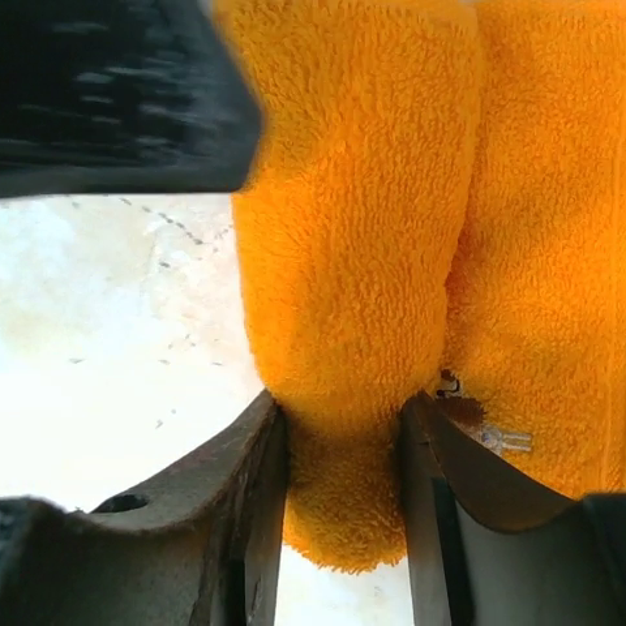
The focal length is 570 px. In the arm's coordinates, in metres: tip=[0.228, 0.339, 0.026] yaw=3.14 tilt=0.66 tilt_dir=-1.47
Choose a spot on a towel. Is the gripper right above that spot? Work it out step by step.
Towel: pixel (496, 209)
Spot straight below the gripper: (349, 394)
Error right in the picture ≈ 0.036 m
Error up in the picture ≈ 0.048 m
Picture right, in the arm's axes = (cos(yaw), sin(yaw)) = (cos(3.14), sin(3.14)) = (-1.000, 0.002)
Picture up, in the arm's axes = (-sin(yaw), cos(yaw)) = (-0.002, -1.000)
Move = error right * picture right + error up * picture up = 0.036 * (-1.000, 0.002) + 0.048 * (-0.002, -1.000) = (-0.036, -0.048) m
Target = tip + move = (0.228, 0.339) + (-0.036, -0.048) = (0.192, 0.291) m
Length of the move = sqrt((-0.036)^2 + (-0.048)^2) = 0.060 m
Lined up (within 0.02 m)? 0.060 >= 0.02, so no
